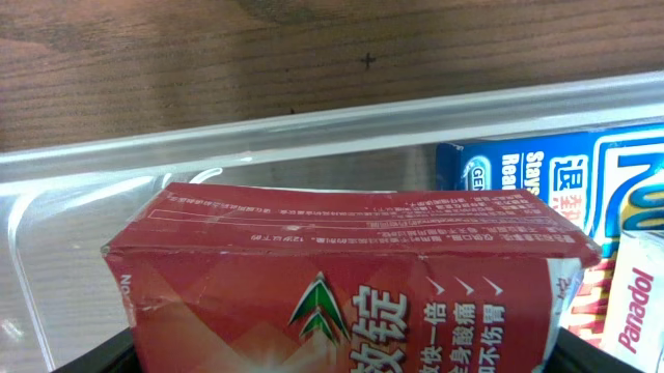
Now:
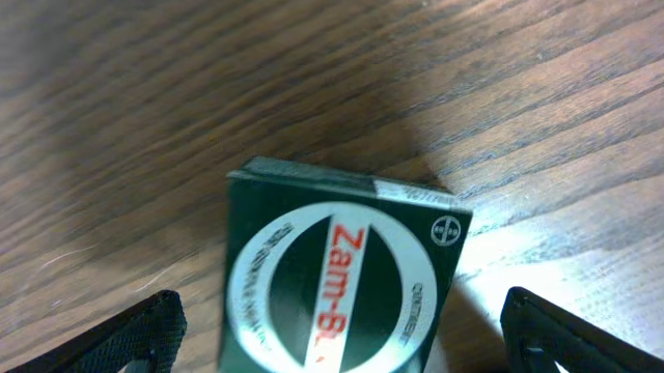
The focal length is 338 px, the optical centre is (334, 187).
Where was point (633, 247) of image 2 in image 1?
[82, 53]
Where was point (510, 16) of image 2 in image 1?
out of view
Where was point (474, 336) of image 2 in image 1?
out of view
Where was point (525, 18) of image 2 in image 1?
out of view
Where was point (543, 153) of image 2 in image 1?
out of view
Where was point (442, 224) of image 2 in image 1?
moved
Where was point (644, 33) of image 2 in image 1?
out of view
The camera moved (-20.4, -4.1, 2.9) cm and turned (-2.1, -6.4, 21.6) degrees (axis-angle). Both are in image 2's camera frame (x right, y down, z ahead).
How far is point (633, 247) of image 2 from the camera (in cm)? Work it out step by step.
Match in image 1: (82, 53)
Lens distortion: small
Without the rotation = (82, 53) rotated by (2.1, 6.4, -21.6) degrees = (103, 139)
Disparity in x = 103 − 633 = -530 px
Pixels from centre = 103 − 334 = -231 px
Depth = (focal length × move right − pixels from centre × move ahead) ÷ disparity = (338 × (-20.4) − (-231) × 2.9) ÷ (-530) = (-6895.2 − (-669.9)) ÷ (-530) = -6225.3 ÷ (-530) = 11.7 cm
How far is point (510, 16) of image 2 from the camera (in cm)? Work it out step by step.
Match in image 1: out of view, so can't triangulate
Depth ≈ 9.8 cm
